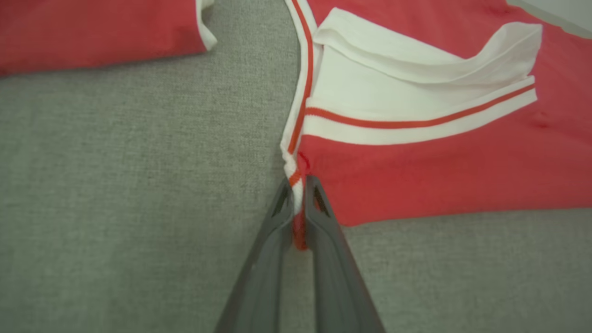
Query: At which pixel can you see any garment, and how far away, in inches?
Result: (441, 176), 4.6 in
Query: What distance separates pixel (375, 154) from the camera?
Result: 4.3 in
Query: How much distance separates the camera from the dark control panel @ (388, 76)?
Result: I don't see a dark control panel.
